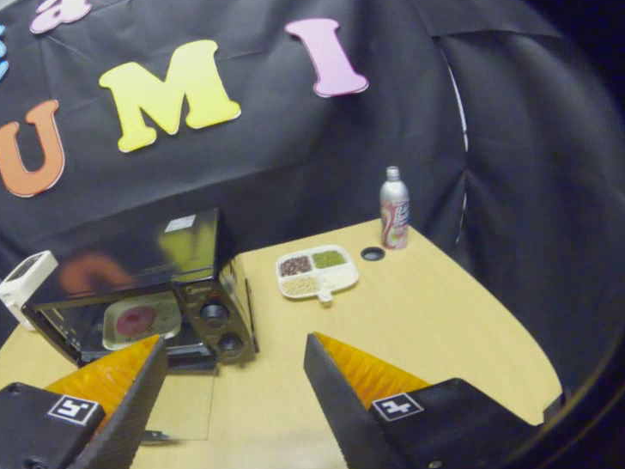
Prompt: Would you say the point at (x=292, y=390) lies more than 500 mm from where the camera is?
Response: No.

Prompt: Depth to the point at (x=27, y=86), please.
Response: The range from the camera to the point at (x=27, y=86) is 317 mm.

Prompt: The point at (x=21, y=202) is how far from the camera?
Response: From the lens, the point at (x=21, y=202) is about 453 mm away.

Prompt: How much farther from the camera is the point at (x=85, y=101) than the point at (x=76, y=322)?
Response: The difference in camera distance, the point at (x=85, y=101) minus the point at (x=76, y=322), is 137 mm.

